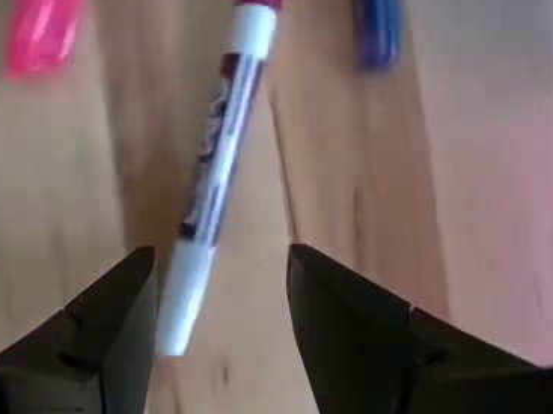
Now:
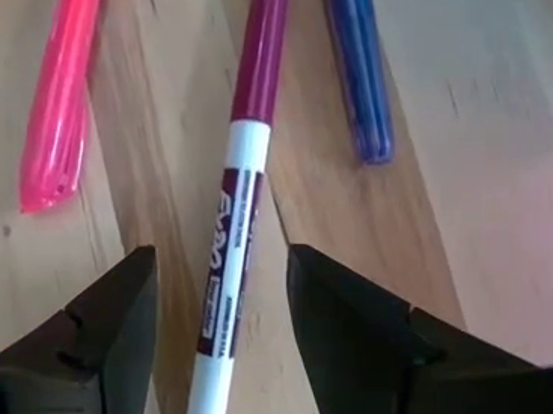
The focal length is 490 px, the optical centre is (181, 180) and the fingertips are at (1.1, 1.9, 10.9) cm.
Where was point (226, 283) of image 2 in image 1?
[215, 171]
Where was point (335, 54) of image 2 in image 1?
out of view
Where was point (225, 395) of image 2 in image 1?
[203, 283]
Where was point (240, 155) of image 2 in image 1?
[243, 41]
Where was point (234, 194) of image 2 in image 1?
[233, 80]
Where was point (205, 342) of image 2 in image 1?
[187, 228]
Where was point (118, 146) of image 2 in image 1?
[113, 12]
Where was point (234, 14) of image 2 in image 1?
out of view
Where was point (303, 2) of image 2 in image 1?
out of view
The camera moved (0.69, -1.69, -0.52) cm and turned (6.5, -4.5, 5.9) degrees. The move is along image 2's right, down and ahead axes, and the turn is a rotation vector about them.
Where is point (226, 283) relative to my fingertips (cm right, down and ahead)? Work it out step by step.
Match in image 1: (215, 171)
Lens distortion: small
With the camera's turn undone = (215, 171) rotated by (-6.5, 4.5, -5.9) degrees = (256, 221)
Parallax in y = 221 - 283 = -62 px
Pixels from centre = 221 - 180 = 41 px
Depth = (focal length × move down - pixels from centre × move ahead) / parallax = (490 × (-1.69) - 41 × (-0.52)) / (-62) = (-828.1 - (-21.32)) / (-62) = -806.78 / (-62) = 13.0 cm
Right of the camera = (x - centre x) × depth / focal length = (226 - 181) × 13.0 / 490 = 1.2 cm
Down from the camera = (y - centre y) × depth / focal length = (283 - 180) × 13.0 / 490 = 2.7 cm
From the fingertips = (right, down, depth) - fingertips = (1.2, 2.7, 13.0) - (1.1, 1.9, 10.9) = (0.1, 0.8, 2.1) cm
Is that point where the fingertips would close? no
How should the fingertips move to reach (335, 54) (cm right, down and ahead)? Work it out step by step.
Match in image 1: out of view, so can't triangulate
Depth by eye ≈ 14.5 cm
Right of the camera = (x - centre x) × depth / focal length = (335 - 181) × 14.5 / 490 = 4.6 cm
Down from the camera = (y - centre y) × depth / focal length = (54 - 180) × 14.5 / 490 = -3.7 cm
From the fingertips = (right, down, depth) - fingertips = (4.6, -3.7, 14.5) - (1.1, 1.9, 10.9) = (3.5, -5.6, 3.6) cm
Is that point where the fingertips would close? no
